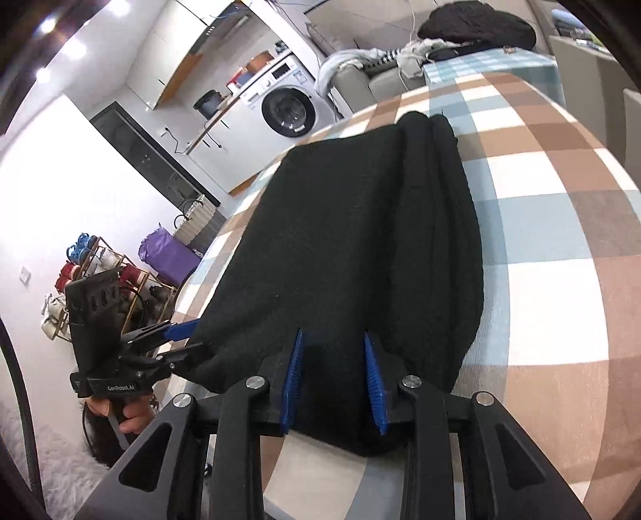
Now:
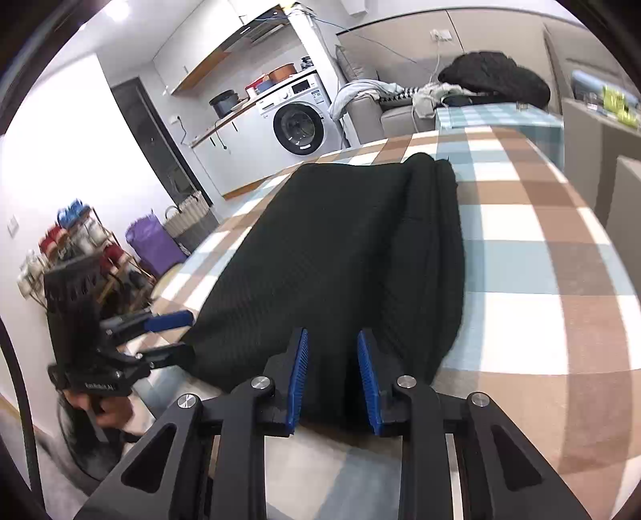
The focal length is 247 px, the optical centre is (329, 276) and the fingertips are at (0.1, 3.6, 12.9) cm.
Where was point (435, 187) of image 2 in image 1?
[433, 147]
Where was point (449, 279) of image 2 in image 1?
[462, 253]
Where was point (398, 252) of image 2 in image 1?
[402, 229]
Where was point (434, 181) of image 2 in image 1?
[431, 140]
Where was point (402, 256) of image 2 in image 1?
[406, 235]
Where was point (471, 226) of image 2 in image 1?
[481, 184]
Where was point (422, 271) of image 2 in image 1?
[431, 251]
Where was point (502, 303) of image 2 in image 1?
[528, 276]
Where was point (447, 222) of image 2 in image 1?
[452, 184]
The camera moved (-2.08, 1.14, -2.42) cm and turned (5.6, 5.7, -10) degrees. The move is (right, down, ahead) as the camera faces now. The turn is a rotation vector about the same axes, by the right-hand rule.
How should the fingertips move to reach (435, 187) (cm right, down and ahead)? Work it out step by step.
Match in image 1: (433, 147)
Lens distortion: too large to triangulate
Depth by eye ~ 24.0 cm
Right of the camera ~ 11.6 cm
Down from the camera ~ -9.8 cm
Offset = (right, down, depth) - fingertips = (11.6, -9.8, 24.0) - (0.1, 3.6, 12.9) = (11.5, -13.4, 11.1) cm
Between the fingers? no
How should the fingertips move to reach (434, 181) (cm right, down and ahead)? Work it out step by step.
Match in image 1: (431, 140)
Lens distortion: too large to triangulate
Depth by eye ~ 24.9 cm
Right of the camera ~ 12.1 cm
Down from the camera ~ -10.9 cm
Offset = (right, down, depth) - fingertips = (12.1, -10.9, 24.9) - (0.1, 3.6, 12.9) = (12.0, -14.5, 12.0) cm
Between the fingers? no
